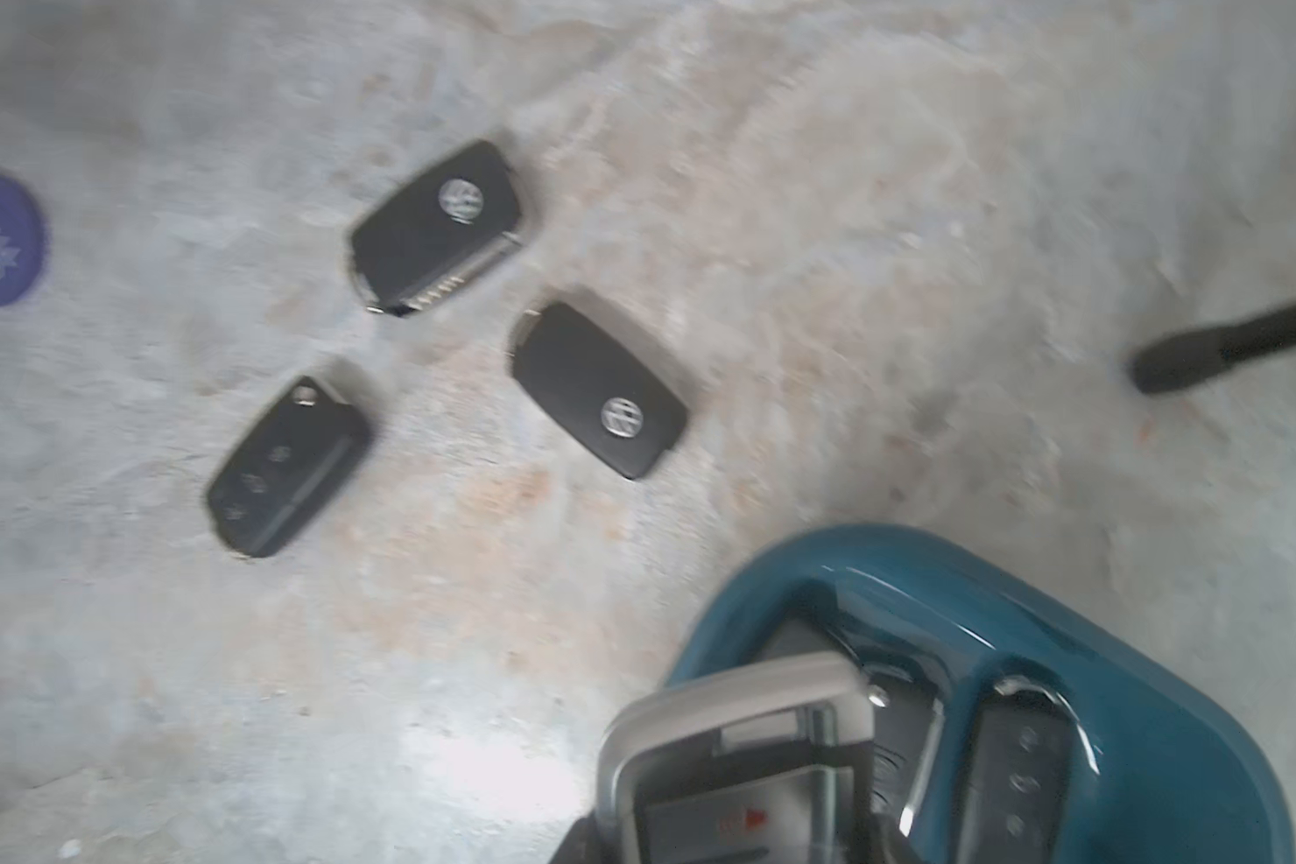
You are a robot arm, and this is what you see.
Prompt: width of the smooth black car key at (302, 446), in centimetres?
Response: 3.8

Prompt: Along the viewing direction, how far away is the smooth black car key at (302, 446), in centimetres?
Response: 21.7

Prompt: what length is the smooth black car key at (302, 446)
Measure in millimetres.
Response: 69

